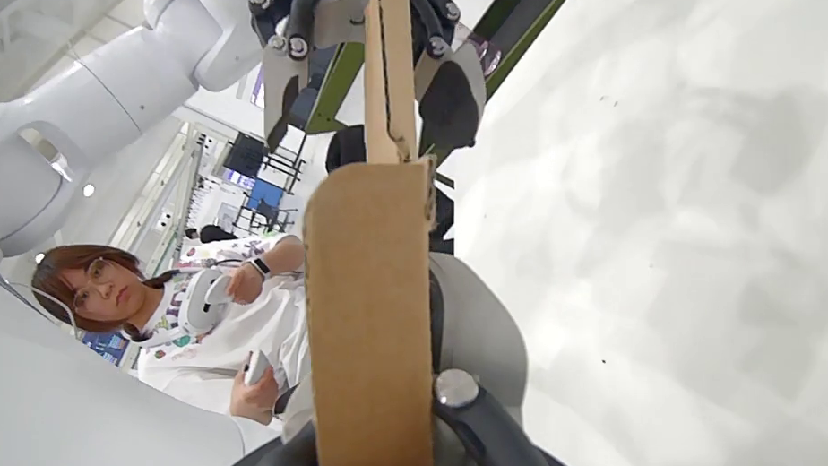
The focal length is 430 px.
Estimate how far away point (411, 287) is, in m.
0.076
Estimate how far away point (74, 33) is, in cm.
459.1
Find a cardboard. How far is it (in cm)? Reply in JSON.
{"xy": [366, 221], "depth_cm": 7.3}
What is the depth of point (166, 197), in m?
5.245
